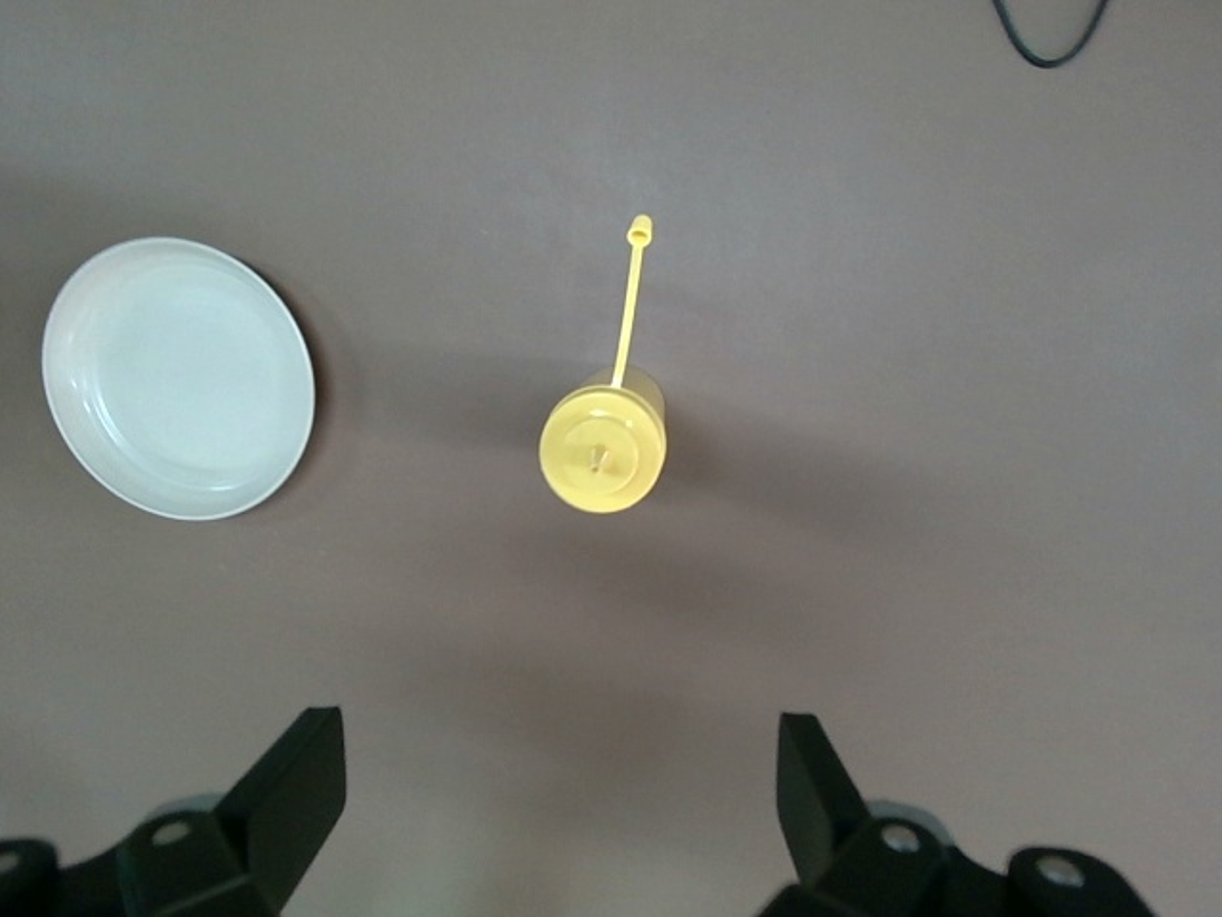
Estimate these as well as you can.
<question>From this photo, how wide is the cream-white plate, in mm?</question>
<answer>193 millimeters</answer>
